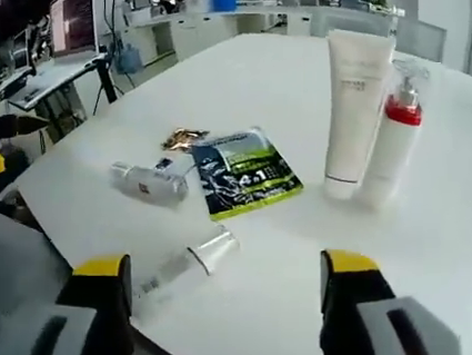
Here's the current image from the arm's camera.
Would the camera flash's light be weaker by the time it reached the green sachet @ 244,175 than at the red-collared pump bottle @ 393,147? yes
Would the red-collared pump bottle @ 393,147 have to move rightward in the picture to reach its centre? no
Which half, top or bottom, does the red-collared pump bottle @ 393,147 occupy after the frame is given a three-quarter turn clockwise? top
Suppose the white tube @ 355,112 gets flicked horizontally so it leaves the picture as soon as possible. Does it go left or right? right
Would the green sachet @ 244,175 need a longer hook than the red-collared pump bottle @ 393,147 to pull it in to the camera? yes
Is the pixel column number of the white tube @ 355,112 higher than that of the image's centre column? yes
